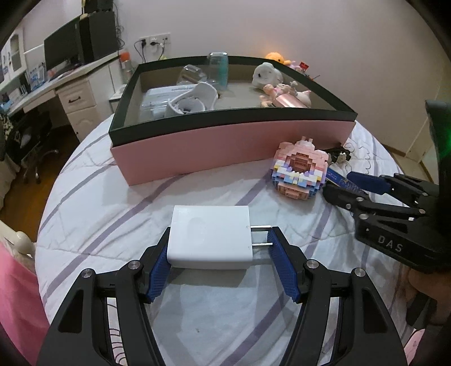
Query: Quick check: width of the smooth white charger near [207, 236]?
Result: 4.8cm
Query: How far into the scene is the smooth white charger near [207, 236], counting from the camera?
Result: 9.6cm
